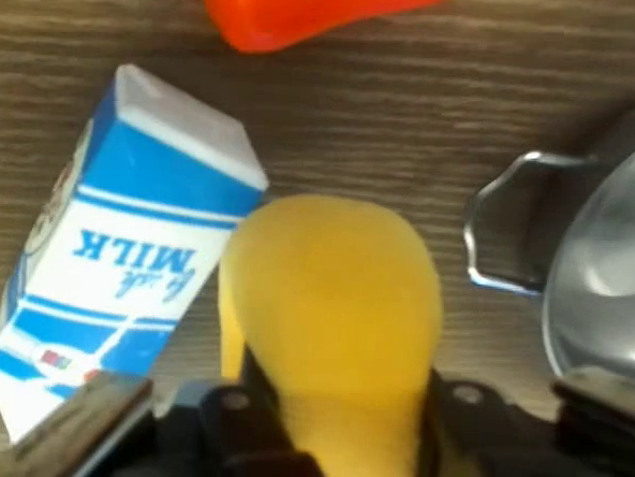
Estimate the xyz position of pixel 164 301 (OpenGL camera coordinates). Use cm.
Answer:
(-3.8, -1.6, -19.2)

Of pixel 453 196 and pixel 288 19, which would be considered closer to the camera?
pixel 288 19

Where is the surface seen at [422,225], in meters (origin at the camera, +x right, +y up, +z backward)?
(0.029, 0.004, -0.234)

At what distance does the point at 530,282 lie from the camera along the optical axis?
0.246 m

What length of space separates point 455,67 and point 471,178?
1.25 inches

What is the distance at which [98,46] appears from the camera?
202 millimetres

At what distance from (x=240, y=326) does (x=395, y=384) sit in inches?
1.28

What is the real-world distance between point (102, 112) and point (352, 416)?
10.2cm

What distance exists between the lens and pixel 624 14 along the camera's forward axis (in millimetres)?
216

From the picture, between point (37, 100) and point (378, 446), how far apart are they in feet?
0.435

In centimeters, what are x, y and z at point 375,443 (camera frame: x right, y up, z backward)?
(1.0, -3.4, -13.3)

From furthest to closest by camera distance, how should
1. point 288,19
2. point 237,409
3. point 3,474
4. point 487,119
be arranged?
1. point 487,119
2. point 288,19
3. point 237,409
4. point 3,474

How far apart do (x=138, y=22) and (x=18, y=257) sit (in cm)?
7.6

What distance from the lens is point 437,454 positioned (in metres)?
0.120

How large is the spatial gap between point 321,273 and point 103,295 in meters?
0.062

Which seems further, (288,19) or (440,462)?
(288,19)

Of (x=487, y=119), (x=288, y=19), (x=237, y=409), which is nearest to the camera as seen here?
(x=237, y=409)

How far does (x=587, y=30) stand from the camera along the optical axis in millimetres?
216

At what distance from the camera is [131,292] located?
18.7 cm

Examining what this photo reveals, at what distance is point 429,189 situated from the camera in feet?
0.751

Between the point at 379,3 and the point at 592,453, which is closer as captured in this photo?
the point at 592,453

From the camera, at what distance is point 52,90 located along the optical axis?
0.204 metres

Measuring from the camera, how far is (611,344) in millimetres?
254
